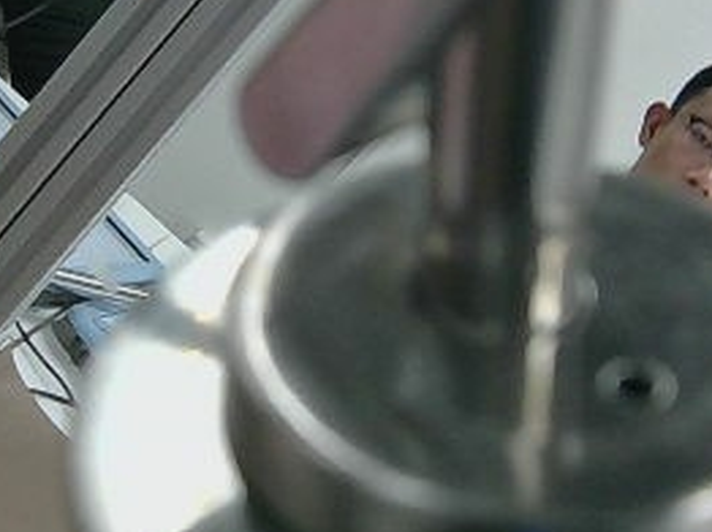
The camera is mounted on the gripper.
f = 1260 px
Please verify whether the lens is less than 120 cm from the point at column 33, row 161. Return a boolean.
True
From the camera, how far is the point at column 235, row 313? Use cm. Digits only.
14.2
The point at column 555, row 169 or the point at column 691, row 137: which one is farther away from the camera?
point at column 691, row 137
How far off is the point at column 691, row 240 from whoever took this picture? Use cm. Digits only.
14.7
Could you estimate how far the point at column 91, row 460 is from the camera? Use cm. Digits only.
13.6
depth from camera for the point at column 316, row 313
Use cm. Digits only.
13.9
